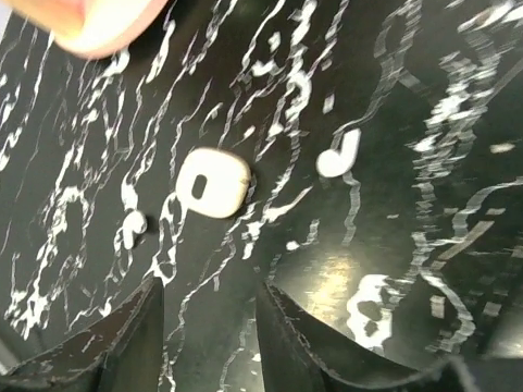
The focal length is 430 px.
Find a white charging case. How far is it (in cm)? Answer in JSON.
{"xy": [213, 179], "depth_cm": 29.1}
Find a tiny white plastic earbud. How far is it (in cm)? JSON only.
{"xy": [134, 227], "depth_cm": 34.8}
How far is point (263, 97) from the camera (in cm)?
30.6
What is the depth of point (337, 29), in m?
0.281
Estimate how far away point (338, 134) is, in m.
0.271
